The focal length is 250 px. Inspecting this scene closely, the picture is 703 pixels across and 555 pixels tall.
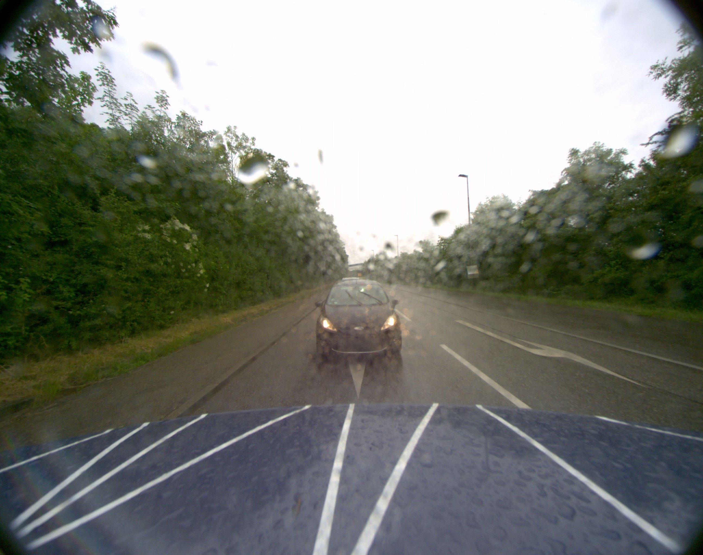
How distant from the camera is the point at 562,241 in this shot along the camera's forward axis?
42.1 feet

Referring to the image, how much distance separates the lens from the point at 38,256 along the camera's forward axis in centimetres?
465

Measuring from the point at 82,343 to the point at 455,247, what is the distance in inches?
1054

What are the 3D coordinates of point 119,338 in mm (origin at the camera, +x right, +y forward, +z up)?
(-5178, 5478, -1300)

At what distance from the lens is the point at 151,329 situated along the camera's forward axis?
20.9 ft

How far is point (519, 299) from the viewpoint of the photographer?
1408 centimetres

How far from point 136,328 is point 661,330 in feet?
43.7

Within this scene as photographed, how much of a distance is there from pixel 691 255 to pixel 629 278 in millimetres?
1830

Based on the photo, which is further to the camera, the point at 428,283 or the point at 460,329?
the point at 428,283

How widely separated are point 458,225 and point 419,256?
37.7 feet

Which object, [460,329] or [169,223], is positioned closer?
[460,329]

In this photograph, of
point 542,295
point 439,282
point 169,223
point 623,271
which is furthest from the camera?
point 439,282

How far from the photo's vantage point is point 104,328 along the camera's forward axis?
5332 millimetres

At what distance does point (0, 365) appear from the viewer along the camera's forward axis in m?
3.78

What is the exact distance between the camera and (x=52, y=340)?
14.6 ft

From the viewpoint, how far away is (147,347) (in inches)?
225

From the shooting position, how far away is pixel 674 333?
6176 millimetres

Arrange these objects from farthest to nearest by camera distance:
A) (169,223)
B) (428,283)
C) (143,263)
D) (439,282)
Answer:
(428,283), (439,282), (169,223), (143,263)

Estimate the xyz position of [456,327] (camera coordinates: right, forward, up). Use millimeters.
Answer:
(3207, 7610, -1462)

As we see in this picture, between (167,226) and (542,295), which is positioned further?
(542,295)

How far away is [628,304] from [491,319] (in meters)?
5.40

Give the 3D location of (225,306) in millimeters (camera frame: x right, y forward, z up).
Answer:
(-5211, 10074, -1071)

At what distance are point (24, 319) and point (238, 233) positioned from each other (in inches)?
415
